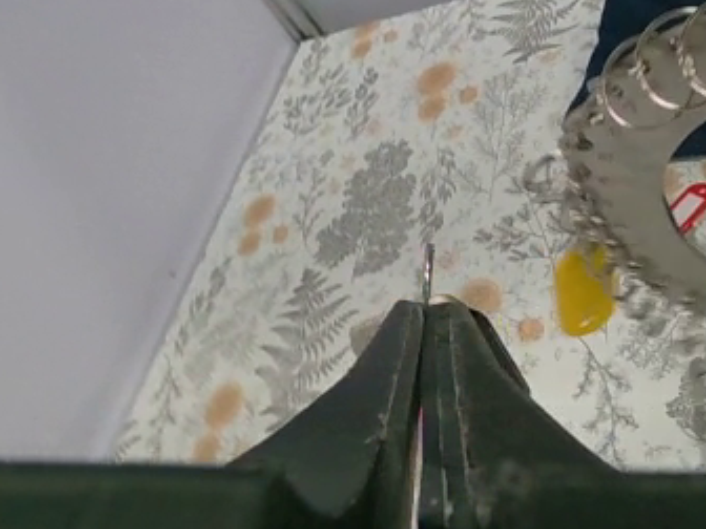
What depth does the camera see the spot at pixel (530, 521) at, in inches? 1.3 in
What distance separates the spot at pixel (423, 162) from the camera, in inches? 28.8 in
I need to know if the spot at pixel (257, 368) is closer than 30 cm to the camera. No
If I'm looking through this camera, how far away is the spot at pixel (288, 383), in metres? 0.671 m
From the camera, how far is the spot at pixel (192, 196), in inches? 34.5 in
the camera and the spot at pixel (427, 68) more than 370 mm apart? Yes
